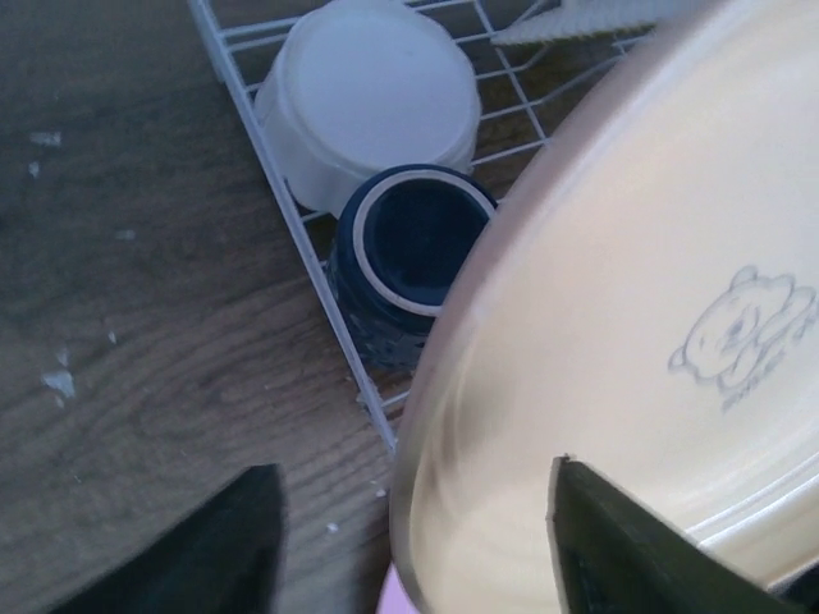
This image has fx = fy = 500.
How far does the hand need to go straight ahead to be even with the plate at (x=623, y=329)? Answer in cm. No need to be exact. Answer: Close to 3 cm.
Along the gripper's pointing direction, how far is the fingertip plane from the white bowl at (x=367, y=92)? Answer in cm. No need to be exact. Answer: 23 cm more.
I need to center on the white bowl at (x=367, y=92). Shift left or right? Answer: I'd say left.
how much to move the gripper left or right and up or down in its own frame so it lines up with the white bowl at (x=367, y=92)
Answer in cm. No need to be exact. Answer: Go 3 cm left and 7 cm up.
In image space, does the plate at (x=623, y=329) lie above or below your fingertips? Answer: The plate at (x=623, y=329) appears above the fingertips in the picture.
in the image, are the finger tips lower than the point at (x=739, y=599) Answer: No.
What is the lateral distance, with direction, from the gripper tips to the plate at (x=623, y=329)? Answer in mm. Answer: Roughly 47 mm right.
